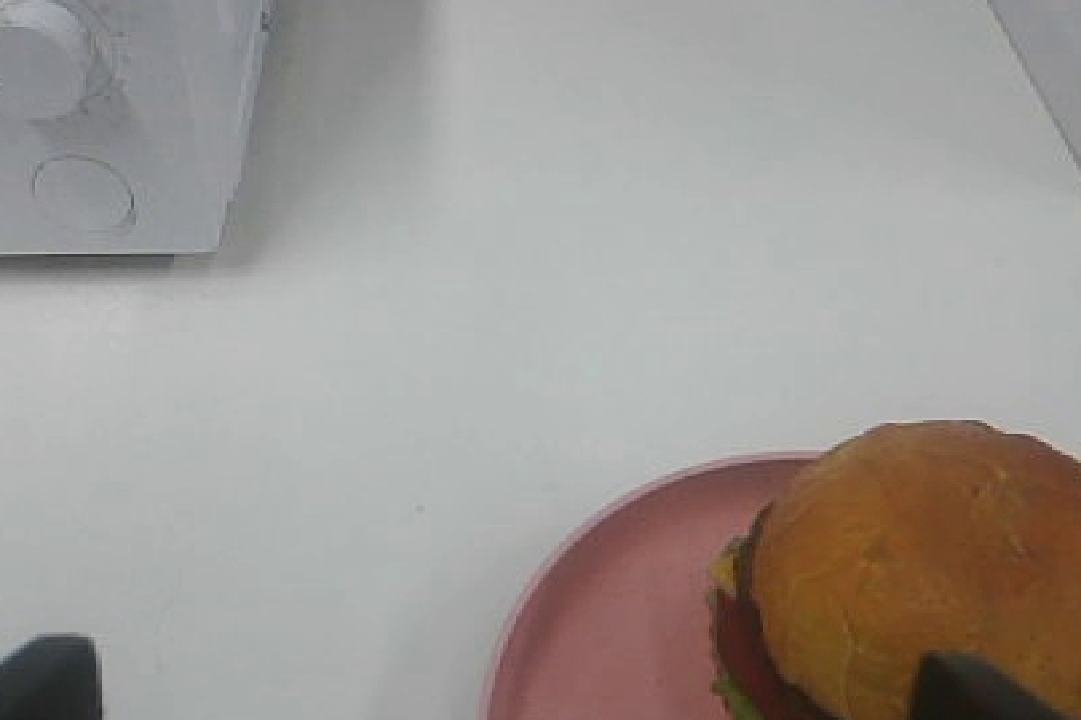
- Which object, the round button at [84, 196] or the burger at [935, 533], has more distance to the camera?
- the round button
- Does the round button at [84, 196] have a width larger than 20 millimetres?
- yes
